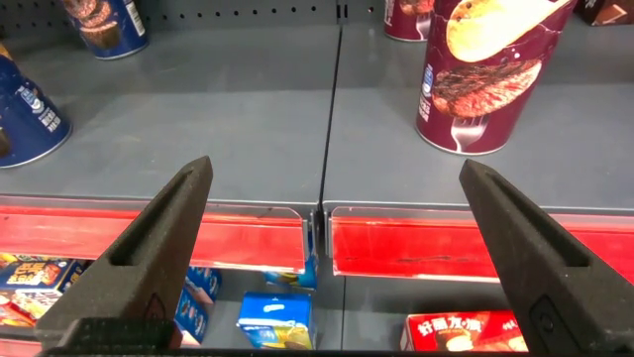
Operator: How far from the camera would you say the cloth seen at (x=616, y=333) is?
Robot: This photo doesn't show any cloth.
